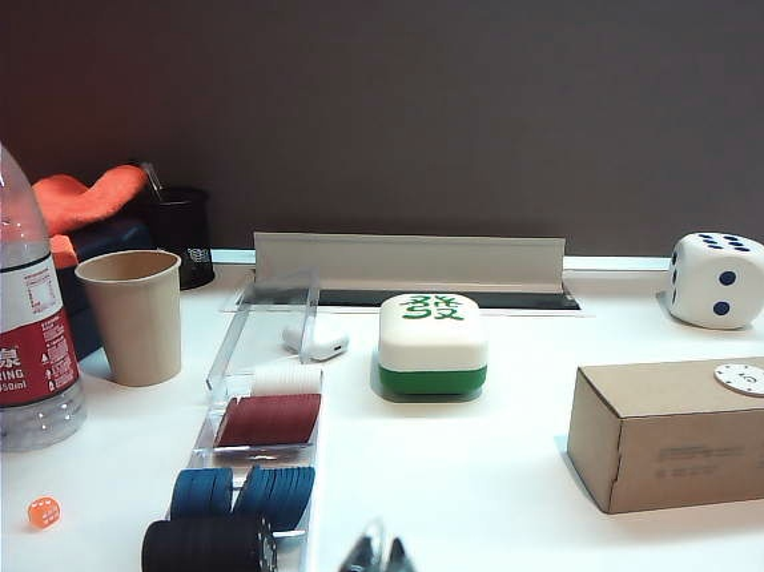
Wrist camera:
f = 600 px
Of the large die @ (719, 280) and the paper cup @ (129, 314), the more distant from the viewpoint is the large die.
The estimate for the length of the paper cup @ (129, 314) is 11.0 centimeters.
